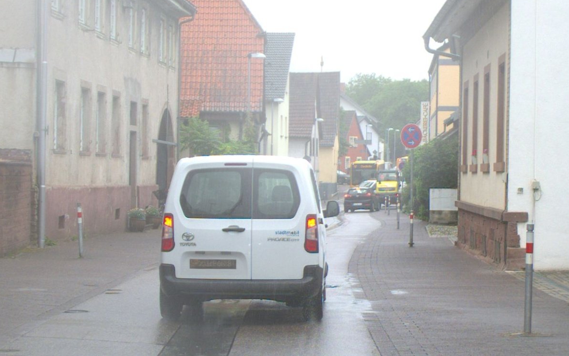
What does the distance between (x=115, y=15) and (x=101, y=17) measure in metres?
1.98

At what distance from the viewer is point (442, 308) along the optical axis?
1979 centimetres

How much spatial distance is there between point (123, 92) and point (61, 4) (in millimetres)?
8460

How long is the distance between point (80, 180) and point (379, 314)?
60.9 ft

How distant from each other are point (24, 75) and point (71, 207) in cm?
331

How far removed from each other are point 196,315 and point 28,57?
17260mm

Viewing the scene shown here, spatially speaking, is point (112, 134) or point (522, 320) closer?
point (522, 320)

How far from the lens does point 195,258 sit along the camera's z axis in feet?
56.2

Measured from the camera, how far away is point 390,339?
16223 millimetres

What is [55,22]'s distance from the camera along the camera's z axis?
33865mm

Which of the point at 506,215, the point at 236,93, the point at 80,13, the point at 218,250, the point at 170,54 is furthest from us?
the point at 236,93

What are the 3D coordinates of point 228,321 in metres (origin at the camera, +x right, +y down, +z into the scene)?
(-0.58, 1.48, 17.07)

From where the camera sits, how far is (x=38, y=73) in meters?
33.5

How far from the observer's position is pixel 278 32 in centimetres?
6730

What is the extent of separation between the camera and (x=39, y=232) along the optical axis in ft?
106

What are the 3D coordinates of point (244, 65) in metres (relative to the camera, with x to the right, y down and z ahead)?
(-1.61, -4.51, 66.12)

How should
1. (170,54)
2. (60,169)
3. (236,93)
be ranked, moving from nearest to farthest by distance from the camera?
(60,169) → (170,54) → (236,93)

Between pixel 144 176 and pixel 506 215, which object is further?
pixel 144 176

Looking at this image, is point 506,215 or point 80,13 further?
point 80,13

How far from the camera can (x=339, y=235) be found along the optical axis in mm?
17258

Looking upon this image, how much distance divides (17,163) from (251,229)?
13.0 meters

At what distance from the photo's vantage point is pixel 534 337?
52.2 ft

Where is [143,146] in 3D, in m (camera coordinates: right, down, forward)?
(-3.85, -0.87, 44.67)
